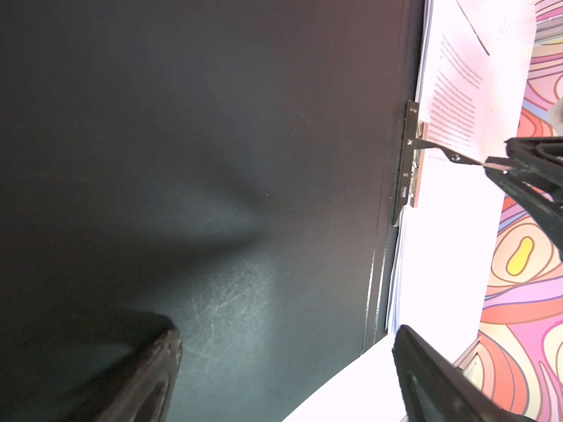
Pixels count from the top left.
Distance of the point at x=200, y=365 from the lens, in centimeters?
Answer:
10.6 cm
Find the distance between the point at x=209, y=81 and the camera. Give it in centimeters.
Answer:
9.0 cm
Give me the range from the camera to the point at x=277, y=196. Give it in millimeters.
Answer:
119 mm
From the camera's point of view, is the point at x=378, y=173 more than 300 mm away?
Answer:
No
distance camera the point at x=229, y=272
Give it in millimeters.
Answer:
108 mm
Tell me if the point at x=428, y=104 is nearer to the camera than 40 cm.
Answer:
Yes
